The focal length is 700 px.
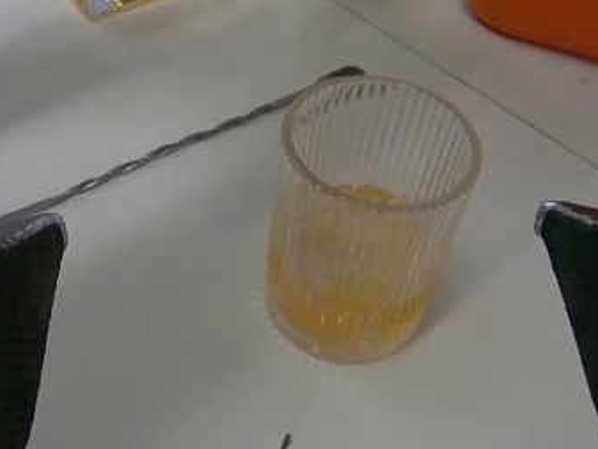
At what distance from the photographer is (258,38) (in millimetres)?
433

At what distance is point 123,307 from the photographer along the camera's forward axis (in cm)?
29.1

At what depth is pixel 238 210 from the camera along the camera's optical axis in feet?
1.091

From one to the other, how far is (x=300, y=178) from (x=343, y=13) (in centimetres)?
26.3

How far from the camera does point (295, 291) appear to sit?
0.878 feet

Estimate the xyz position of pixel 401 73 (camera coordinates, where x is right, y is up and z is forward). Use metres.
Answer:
(0.061, 0.091, 0.420)

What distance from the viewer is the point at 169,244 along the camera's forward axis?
31.5 cm

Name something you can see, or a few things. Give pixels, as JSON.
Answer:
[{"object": "glass", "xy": [377, 219]}]

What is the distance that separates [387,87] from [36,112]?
201 millimetres

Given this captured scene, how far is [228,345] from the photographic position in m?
0.286

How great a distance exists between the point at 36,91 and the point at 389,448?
26.1 centimetres

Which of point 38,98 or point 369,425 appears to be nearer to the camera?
point 369,425

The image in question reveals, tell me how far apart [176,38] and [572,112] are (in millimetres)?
238

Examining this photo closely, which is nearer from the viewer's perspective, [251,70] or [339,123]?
[339,123]

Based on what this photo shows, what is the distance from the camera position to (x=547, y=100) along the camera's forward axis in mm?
415

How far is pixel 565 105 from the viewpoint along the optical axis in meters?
0.412

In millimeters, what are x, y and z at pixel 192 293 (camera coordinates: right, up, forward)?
(-46, -30, 300)

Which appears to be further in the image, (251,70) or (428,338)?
(251,70)
